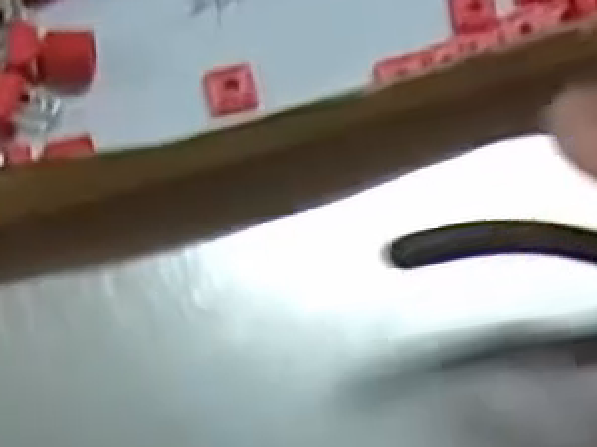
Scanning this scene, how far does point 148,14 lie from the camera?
371 mm

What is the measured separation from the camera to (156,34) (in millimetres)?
368

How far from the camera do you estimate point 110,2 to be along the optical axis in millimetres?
370

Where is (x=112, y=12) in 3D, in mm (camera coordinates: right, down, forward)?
(-55, -62, 370)

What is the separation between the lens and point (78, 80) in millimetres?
356

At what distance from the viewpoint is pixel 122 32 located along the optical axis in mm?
367

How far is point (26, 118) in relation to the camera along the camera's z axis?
1.151ft

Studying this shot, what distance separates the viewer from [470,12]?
375 millimetres

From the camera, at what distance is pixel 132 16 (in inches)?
14.56

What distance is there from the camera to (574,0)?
37.9 centimetres

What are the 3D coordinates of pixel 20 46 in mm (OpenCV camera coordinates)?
(-78, -50, 353)
